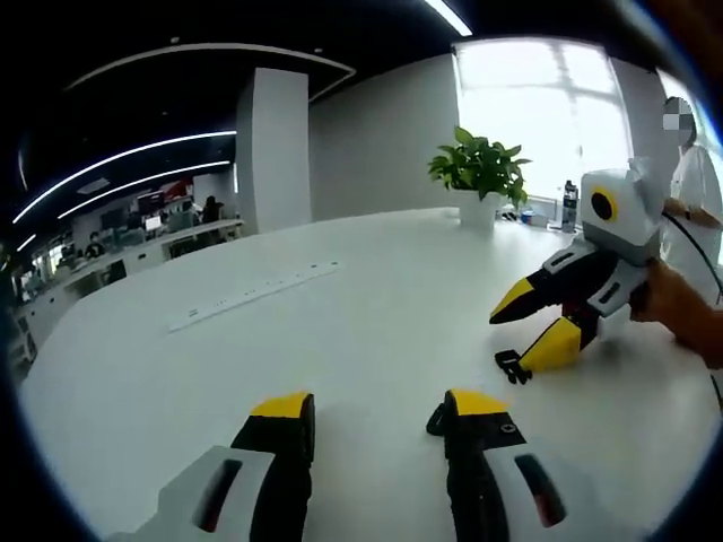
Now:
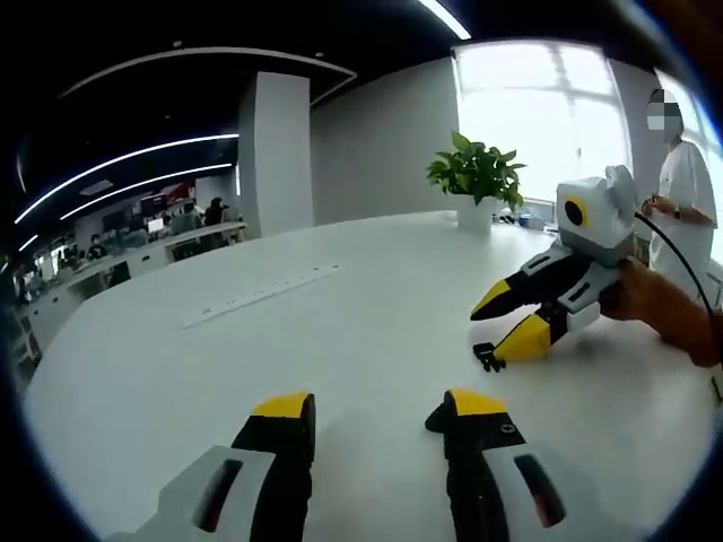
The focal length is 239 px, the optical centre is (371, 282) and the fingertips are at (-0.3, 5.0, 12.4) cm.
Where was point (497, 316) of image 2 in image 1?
[517, 319]
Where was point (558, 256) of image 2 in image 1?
[582, 253]
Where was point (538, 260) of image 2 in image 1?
[561, 256]
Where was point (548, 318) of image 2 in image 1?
[577, 322]
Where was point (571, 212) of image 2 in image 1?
[598, 205]
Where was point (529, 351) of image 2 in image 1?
[558, 359]
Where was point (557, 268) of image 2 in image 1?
[581, 266]
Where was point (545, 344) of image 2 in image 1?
[574, 351]
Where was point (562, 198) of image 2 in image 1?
[588, 189]
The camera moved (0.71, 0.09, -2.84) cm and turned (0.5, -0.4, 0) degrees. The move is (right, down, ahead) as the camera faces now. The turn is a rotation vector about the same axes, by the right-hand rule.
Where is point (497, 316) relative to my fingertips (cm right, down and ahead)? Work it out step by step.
Same point in image 1: (517, 319)
Lens distortion: too large to triangulate
Depth by eye ≈ 21.3 cm
Right of the camera ≈ 12.6 cm
Down from the camera ≈ 3.4 cm
From the fingertips = (right, down, depth) - fingertips = (12.6, 3.4, 21.3) - (-0.3, 5.0, 12.4) = (12.9, -1.6, 8.9) cm
Is that point where the fingertips would close? no
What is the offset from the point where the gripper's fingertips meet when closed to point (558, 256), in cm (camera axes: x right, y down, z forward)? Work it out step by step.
Same point in image 1: (582, 253)
Lens distortion: too large to triangulate
Depth by eye ≈ 18.3 cm
Right of the camera ≈ 18.7 cm
Down from the camera ≈ -2.6 cm
From the fingertips = (right, down, depth) - fingertips = (18.7, -2.6, 18.3) - (-0.3, 5.0, 12.4) = (19.0, -7.6, 5.9) cm
Is that point where the fingertips would close? no
